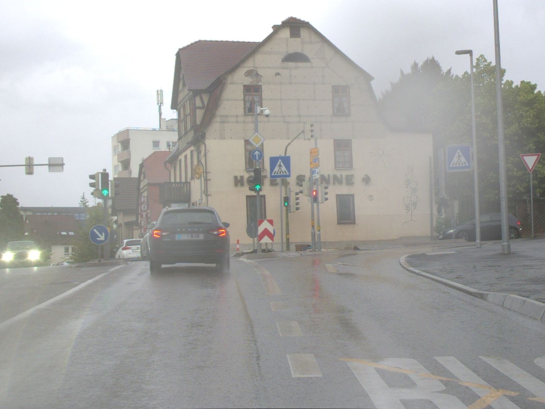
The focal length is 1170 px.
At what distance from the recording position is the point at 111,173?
39.3 metres

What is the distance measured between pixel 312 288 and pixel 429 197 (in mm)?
27893

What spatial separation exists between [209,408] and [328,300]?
1192 inches

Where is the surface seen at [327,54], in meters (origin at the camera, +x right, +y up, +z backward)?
(3.04, 8.30, -64.90)

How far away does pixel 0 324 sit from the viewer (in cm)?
1457

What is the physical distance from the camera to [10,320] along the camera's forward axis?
49.5 feet

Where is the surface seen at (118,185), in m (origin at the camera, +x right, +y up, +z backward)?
(-5.17, 0.64, -39.25)

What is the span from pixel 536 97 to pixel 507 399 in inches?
2374

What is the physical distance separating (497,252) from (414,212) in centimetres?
3419

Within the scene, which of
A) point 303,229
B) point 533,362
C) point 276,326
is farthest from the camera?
point 303,229

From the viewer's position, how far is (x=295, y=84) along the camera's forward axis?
6436 cm

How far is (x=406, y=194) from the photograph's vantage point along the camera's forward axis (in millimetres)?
65262

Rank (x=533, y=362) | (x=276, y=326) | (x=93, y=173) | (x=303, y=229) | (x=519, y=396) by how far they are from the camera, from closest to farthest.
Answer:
(x=519, y=396), (x=533, y=362), (x=93, y=173), (x=276, y=326), (x=303, y=229)

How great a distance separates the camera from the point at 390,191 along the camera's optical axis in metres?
65.1

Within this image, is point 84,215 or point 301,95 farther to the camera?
point 301,95

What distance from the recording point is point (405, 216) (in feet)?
214

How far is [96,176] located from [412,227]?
3292 cm

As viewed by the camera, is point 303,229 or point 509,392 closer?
point 509,392

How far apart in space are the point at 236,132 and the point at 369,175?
782 centimetres

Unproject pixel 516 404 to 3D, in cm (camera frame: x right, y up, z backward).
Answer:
(177, -144, -846)

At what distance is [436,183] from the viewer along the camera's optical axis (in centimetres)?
6575

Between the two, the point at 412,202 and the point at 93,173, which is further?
the point at 412,202

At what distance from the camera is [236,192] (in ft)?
208
